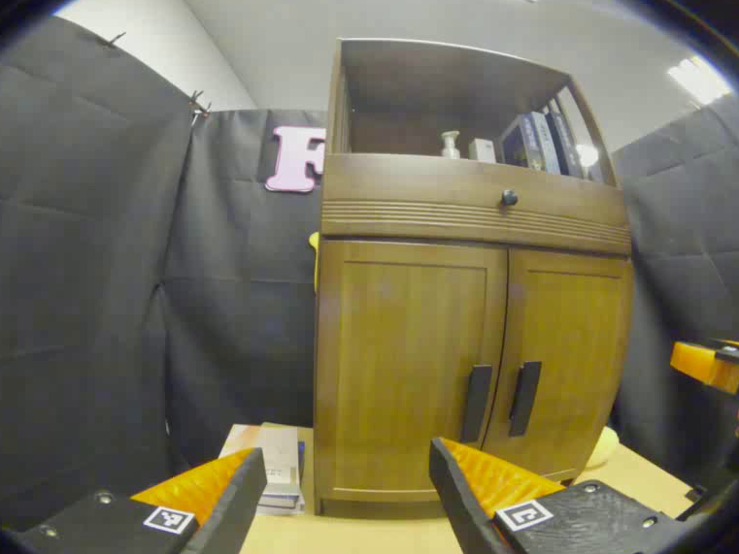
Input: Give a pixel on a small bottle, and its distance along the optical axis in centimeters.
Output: <450, 144>, 73.2 cm
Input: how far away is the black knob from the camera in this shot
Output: ~46.3 cm.
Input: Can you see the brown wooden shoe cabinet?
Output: Yes.
